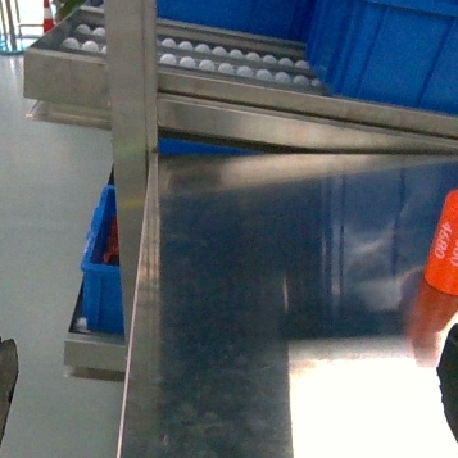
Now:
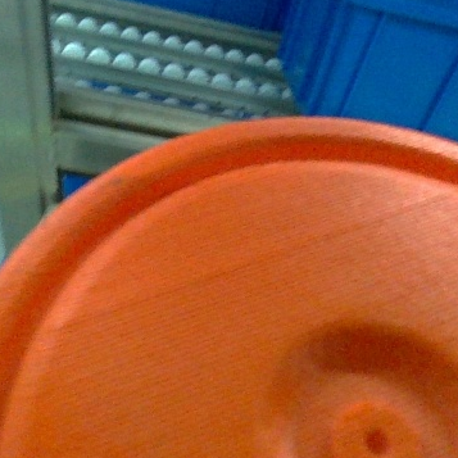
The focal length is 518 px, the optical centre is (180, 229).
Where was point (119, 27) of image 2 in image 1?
[176, 42]
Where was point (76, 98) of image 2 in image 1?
[169, 76]
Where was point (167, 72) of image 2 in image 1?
[221, 69]
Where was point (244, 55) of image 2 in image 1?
[277, 59]
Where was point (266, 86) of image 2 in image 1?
[299, 76]
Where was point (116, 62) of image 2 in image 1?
[181, 62]
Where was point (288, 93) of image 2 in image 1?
[316, 81]
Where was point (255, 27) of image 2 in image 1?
[283, 38]
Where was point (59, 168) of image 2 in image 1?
[159, 128]
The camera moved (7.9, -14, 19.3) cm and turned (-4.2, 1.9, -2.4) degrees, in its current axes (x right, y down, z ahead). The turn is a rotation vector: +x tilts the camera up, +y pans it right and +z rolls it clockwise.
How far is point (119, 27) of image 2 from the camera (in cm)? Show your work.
Match in image 1: (176, 42)
Lens distortion: small
Without the rotation = (176, 42) rotated by (4.2, -1.9, 2.4) degrees = (167, -3)
Disparity in x = 167 - 119 = 48 px
Pixels from centre = 167 - 180 = -13 px
Depth = (focal length * move right - pixels from centre * move ahead) / disparity = (518 * 7.9 - (-13) * 19.3) / 48 = (4092.2 - (-250.9)) / 48 = 4343.1 / 48 = 90.5 cm
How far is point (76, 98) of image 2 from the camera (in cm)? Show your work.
Match in image 1: (169, 76)
Lens distortion: small
Without the rotation = (169, 76) rotated by (4.2, -1.9, 2.4) degrees = (159, 33)
Disparity in x = 159 - 76 = 83 px
Pixels from centre = 159 - 180 = -21 px
Depth = (focal length * move right - pixels from centre * move ahead) / disparity = (518 * 7.9 - (-21) * 19.3) / 83 = (4092.2 - (-405.3)) / 83 = 4497.5 / 83 = 54.2 cm
